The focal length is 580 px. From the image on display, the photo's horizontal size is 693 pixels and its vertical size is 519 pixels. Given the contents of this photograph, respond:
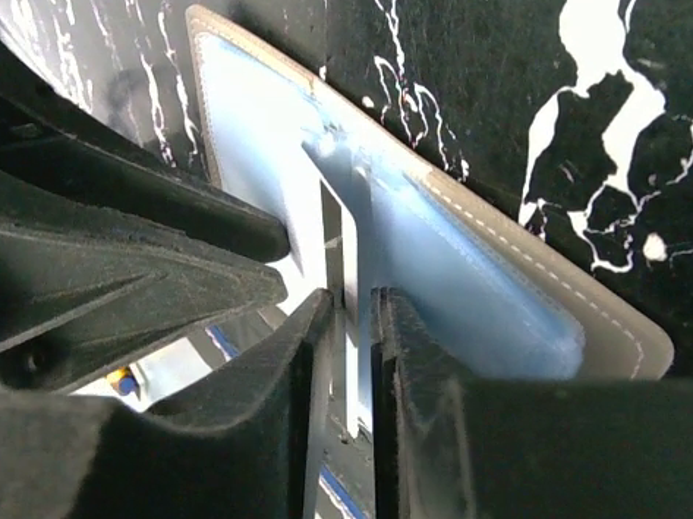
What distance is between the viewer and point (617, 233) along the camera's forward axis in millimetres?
94

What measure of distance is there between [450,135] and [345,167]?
0.03 meters

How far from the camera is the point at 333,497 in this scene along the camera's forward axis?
292 millimetres

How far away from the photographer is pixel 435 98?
0.379 ft

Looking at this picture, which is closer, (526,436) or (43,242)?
(526,436)

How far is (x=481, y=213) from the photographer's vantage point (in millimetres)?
116

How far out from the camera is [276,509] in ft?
0.26

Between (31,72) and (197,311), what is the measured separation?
82 millimetres

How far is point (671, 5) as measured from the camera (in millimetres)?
72

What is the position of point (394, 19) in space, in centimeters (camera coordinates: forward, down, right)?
(11.5, -4.9, 1.0)

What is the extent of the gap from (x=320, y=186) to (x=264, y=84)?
0.04 meters

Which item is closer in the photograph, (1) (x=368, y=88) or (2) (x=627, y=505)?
(2) (x=627, y=505)

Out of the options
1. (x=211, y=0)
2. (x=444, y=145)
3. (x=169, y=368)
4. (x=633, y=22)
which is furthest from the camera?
(x=169, y=368)

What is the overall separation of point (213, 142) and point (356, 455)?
0.14m

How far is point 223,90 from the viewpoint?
0.18m

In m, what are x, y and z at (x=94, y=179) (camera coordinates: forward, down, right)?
(0.168, -0.023, -0.072)

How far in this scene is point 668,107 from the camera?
78 mm

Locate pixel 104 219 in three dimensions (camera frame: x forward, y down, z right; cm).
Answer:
(15.0, -1.0, -6.1)

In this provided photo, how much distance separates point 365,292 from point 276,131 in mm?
52

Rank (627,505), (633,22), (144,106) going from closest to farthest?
(627,505)
(633,22)
(144,106)

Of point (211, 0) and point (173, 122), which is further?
point (173, 122)

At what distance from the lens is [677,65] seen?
7.4 cm

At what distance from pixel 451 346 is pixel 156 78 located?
180 millimetres
